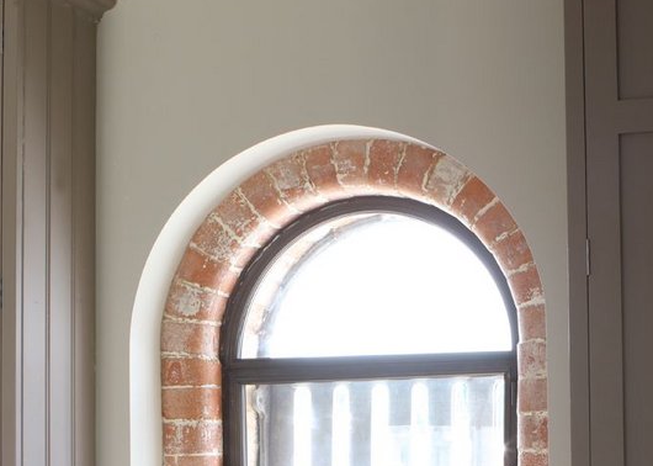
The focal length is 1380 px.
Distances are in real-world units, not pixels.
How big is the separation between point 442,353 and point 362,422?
26 cm

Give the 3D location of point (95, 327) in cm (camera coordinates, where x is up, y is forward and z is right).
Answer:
(-22, 329, -55)

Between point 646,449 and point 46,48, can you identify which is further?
point 46,48

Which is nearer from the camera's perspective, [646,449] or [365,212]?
[646,449]

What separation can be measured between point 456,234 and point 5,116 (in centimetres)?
107

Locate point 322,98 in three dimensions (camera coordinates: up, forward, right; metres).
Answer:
(0.31, 3.16, -0.01)

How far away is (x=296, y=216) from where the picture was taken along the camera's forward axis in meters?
3.42

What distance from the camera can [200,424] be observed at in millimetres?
3329

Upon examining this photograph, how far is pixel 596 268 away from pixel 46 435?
131 cm

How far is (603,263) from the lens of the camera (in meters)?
2.51

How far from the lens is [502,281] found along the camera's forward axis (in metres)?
3.22

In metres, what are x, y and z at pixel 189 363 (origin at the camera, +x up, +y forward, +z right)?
(-0.32, 3.35, -0.33)

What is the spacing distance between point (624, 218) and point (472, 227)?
2.21 ft

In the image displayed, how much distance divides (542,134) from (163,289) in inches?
39.9

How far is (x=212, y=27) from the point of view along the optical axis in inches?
130

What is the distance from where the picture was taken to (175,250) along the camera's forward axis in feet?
11.1

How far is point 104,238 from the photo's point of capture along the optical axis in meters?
3.32

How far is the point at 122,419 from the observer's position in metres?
3.23

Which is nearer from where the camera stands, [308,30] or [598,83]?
[598,83]

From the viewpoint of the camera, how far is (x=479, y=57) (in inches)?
120

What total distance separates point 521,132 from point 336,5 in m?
0.54
